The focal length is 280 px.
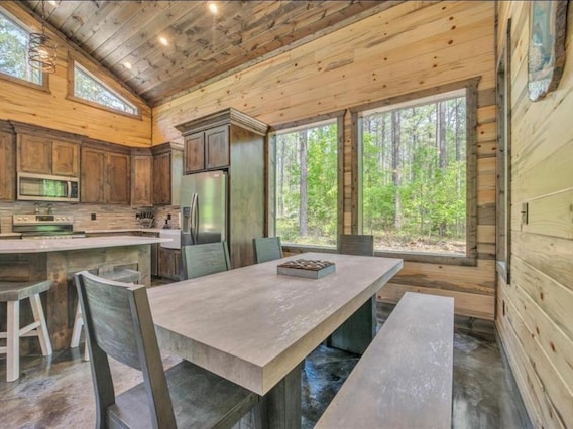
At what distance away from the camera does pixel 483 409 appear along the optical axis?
1.65 meters

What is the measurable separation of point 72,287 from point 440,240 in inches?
141

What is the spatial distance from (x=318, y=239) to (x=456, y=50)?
2.61 meters

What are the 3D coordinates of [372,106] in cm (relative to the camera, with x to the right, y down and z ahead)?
(103, -129, 331)

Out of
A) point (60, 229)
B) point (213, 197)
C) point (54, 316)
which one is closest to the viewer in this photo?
point (54, 316)

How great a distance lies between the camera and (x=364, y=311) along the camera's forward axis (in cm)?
231

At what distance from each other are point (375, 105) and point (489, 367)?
2.77 meters

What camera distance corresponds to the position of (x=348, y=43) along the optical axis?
3513 millimetres

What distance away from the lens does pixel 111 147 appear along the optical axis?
5.44 m

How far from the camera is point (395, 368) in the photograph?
1.23 meters

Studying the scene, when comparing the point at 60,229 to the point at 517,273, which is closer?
the point at 517,273

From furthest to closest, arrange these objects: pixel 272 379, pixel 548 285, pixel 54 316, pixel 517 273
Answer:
pixel 54 316, pixel 517 273, pixel 548 285, pixel 272 379

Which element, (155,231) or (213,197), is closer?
(213,197)

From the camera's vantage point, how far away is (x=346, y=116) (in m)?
3.51

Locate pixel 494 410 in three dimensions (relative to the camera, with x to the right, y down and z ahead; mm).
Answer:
(1240, 1167, 1638)

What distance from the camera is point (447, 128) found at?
2952 mm

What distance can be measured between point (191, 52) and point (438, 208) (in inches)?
176

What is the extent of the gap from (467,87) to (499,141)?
66cm

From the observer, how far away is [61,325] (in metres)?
2.44

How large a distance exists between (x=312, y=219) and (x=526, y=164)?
2.58 meters

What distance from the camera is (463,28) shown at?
279cm

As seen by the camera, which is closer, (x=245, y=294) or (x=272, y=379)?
(x=272, y=379)

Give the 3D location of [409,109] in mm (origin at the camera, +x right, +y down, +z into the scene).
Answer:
(1412, -1211, 3185)
